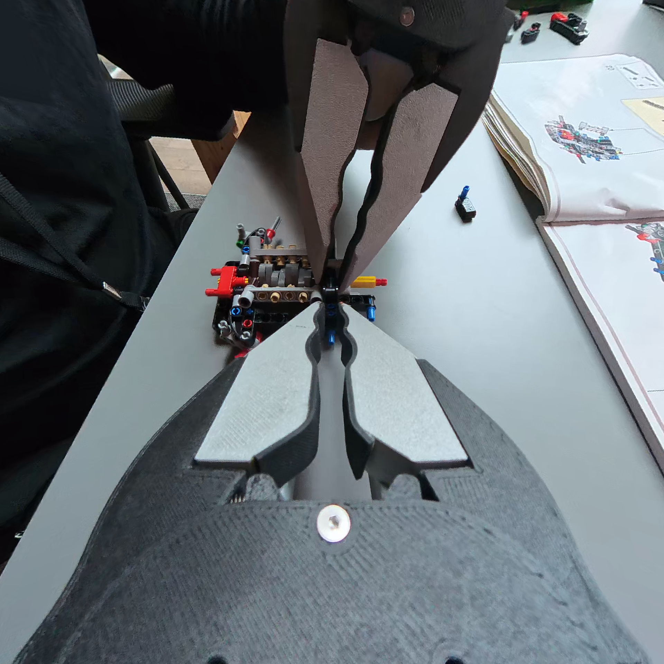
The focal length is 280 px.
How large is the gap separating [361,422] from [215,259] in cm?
19.1

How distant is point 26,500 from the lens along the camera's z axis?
231 mm

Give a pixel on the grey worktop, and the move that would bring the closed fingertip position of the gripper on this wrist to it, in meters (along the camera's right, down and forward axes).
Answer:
(449, 359), offset (0.073, 0.031, 0.020)

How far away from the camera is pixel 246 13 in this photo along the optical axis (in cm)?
23.5

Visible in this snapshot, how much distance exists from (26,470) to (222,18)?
423 mm

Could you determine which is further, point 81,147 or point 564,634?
point 81,147

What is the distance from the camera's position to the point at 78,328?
0.698ft

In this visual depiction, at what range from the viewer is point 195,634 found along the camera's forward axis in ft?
0.125

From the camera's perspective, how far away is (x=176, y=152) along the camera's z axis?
1.432m

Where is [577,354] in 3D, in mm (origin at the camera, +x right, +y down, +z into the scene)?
(151, 14, 171)

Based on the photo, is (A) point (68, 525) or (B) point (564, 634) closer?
(B) point (564, 634)

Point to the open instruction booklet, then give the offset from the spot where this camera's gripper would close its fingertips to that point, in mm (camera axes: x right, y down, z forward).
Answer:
(582, 144), offset (223, -153, 95)

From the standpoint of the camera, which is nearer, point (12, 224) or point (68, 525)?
point (68, 525)

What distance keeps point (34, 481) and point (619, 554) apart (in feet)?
1.308

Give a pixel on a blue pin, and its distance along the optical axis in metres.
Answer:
(466, 191), 0.218 metres

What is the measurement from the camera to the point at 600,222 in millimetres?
211

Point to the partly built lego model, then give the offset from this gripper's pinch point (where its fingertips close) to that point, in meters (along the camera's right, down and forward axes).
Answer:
(273, 287), offset (-0.034, -0.012, 0.009)

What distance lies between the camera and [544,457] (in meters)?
0.147

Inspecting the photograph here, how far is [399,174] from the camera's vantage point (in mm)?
131

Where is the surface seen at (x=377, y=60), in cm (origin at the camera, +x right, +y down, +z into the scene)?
(2.2, -12.8, 13.2)

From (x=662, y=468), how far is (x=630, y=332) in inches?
3.03
